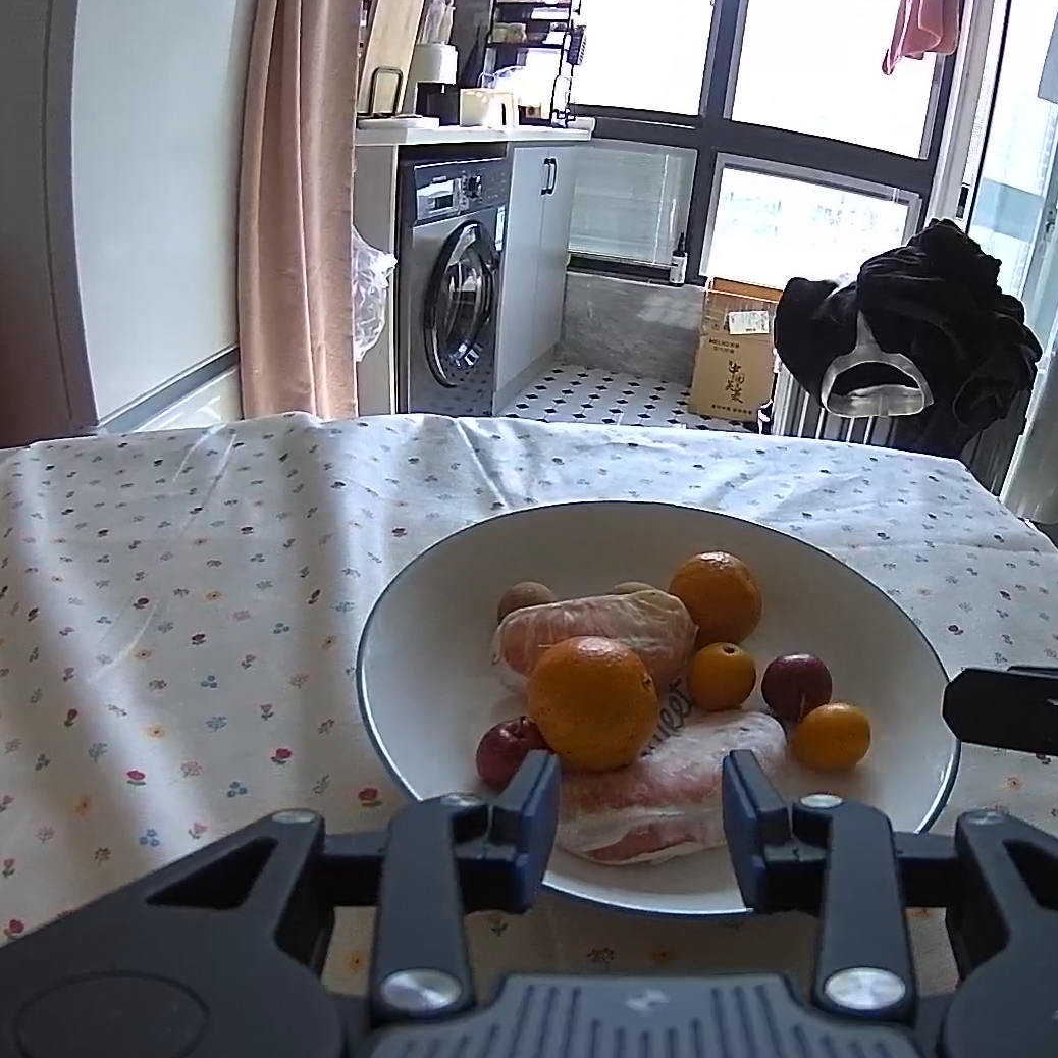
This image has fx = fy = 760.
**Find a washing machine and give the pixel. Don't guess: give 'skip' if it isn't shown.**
459,297

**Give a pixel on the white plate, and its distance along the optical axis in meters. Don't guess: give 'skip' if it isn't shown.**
408,623, 0.262 m

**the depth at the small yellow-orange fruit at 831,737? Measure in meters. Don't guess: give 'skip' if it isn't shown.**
approx. 0.241 m

